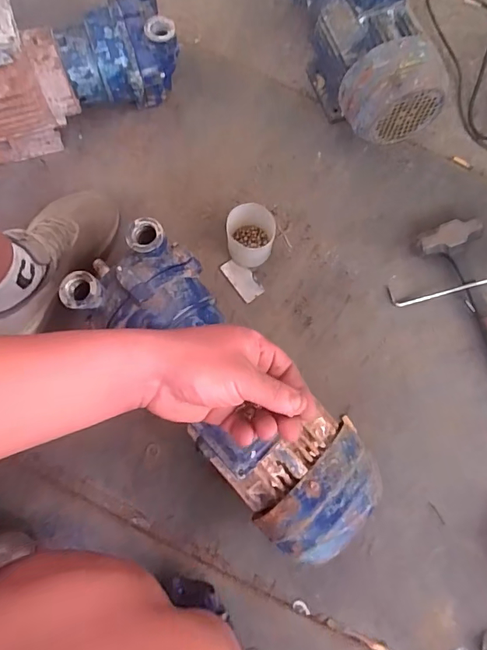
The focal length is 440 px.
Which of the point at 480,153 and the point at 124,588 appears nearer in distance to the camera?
the point at 124,588

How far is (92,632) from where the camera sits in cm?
30.5

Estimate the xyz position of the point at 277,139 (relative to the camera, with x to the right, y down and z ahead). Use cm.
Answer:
(6.4, -34.7, 79.0)

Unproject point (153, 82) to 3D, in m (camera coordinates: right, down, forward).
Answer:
(-0.148, -0.401, 0.696)

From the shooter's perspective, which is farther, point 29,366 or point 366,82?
point 366,82

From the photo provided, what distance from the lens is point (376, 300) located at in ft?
2.50

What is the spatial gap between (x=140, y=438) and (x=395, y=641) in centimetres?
47.4

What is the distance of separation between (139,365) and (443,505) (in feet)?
1.96

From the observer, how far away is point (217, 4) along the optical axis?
803 millimetres

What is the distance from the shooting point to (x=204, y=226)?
0.77 meters

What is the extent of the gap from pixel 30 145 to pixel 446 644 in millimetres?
1036

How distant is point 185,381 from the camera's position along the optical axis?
0.35 m

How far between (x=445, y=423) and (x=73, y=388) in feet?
2.03

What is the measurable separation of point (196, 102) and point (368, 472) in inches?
27.31

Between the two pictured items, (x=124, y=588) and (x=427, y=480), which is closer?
(x=124, y=588)

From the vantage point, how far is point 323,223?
0.77 m

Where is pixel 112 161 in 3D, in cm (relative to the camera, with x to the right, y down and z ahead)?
(-23.6, -29.8, 78.3)

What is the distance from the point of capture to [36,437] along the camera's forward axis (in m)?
0.35

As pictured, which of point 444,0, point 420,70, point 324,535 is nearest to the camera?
point 324,535

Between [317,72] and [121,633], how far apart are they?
2.816ft

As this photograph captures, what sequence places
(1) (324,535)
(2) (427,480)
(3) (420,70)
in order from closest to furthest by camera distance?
(1) (324,535) < (3) (420,70) < (2) (427,480)

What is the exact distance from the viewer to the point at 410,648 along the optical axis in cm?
69.4

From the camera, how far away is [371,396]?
0.75m
